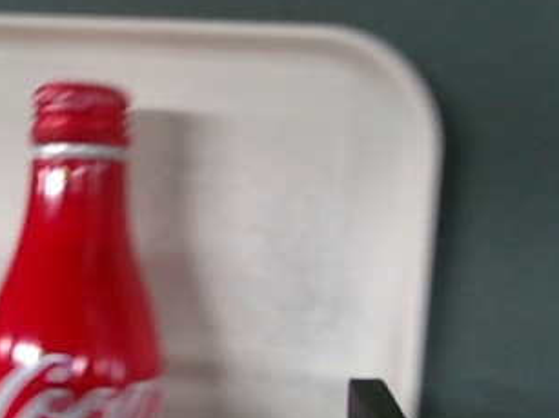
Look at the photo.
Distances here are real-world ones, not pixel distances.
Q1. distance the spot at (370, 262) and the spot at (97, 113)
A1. ~9.5 cm

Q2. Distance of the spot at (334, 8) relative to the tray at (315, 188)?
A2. ~5.9 cm

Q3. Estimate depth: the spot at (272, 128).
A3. ~22.9 cm

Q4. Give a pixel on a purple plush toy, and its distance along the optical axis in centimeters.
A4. not found

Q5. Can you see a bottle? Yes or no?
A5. yes

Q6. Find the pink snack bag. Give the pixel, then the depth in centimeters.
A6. not in the image

